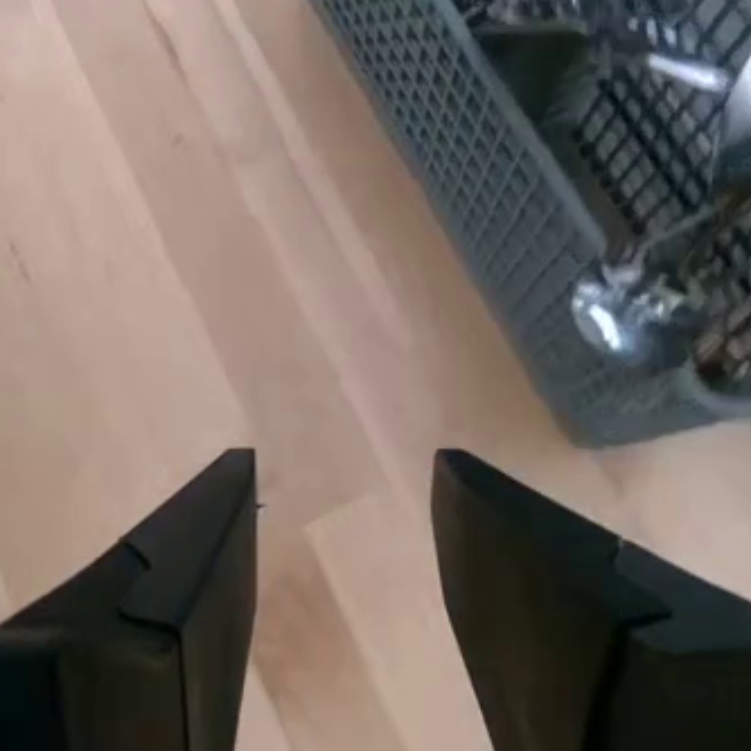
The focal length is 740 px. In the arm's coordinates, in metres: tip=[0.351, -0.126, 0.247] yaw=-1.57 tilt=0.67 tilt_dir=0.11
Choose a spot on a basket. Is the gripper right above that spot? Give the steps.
Basket: at (506, 258)
Spot straight below the gripper: (346, 558)
Gap right in the image ~ 0.072 m
Gap up in the image ~ 0.123 m
Image right, in the arm's axes = (cos(yaw), sin(yaw)) = (cos(-1.57), sin(-1.57)) = (0.001, -1.000)
Image up, in the arm's axes = (-sin(yaw), cos(yaw)) = (1.000, 0.001)
Move = gap right * image right + gap up * image up = 0.072 * (0.001, -1.000) + 0.123 * (1.000, 0.001) = (0.123, -0.072) m
Goal = tip + move = (0.351, -0.126) + (0.123, -0.072) = (0.474, -0.198) m
Length of the move = sqrt(0.123**2 + (-0.072)**2) = 0.143 m
Lined up (within 0.02 m)? 0.143 >= 0.02, so no
